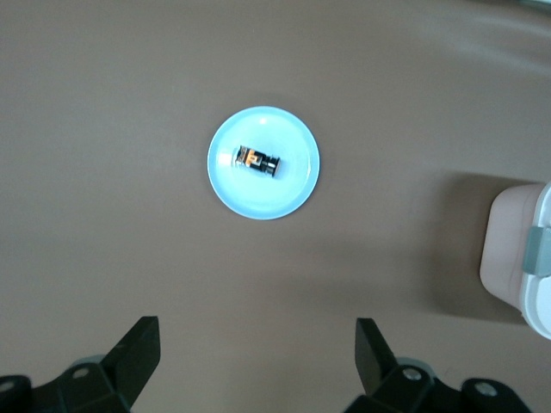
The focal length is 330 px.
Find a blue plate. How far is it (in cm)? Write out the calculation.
Location: (267, 129)
Edge pixels: (207, 163), (318, 163)
Size in the image = 318 − 207 = 111 px
Physical size ≈ 18.6 cm
Distance from the camera = focal length × physical size / size in the image = 330 × 18.6 / 111 = 55.3 cm
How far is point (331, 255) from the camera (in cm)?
58.4
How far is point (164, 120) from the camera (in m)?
0.56
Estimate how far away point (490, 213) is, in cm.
58.0
